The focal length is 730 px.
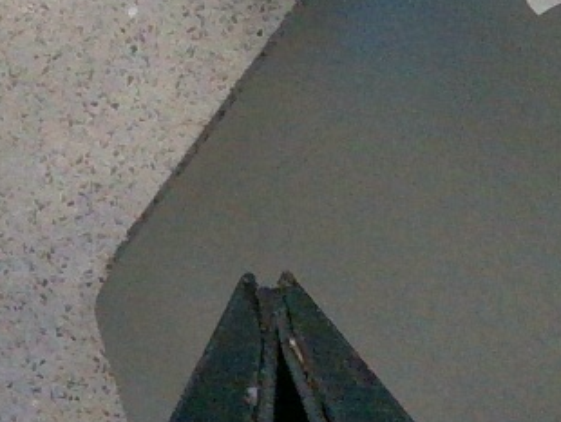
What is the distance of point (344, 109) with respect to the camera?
9.08 inches

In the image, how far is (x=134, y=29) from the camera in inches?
10.06

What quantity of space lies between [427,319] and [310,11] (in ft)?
0.340

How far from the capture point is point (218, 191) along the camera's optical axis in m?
0.237

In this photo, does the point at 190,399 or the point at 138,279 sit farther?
the point at 138,279

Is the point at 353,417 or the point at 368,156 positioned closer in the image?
the point at 353,417

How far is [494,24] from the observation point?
22.1cm

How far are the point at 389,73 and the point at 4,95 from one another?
145 mm

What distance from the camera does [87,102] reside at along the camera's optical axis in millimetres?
257

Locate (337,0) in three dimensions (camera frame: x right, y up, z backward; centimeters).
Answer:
(1.8, 6.9, -23.5)

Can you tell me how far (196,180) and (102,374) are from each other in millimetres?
74

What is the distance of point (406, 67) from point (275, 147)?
0.156 ft

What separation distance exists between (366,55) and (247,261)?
0.076 meters

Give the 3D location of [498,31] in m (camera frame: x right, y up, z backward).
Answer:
(0.065, 0.054, -0.221)

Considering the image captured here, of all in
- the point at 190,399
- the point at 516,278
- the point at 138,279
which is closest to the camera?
the point at 190,399

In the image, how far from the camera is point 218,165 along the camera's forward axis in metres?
0.239

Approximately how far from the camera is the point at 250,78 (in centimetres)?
24.0

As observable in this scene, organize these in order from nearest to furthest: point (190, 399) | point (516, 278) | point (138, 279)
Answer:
point (190, 399) < point (516, 278) < point (138, 279)

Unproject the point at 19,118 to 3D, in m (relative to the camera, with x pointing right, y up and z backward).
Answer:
(-0.099, 0.035, -0.264)

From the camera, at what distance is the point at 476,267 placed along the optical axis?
0.215m

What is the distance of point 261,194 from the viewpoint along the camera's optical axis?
0.235 m

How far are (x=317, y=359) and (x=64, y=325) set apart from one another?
188 millimetres

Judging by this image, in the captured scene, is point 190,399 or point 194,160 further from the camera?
point 194,160
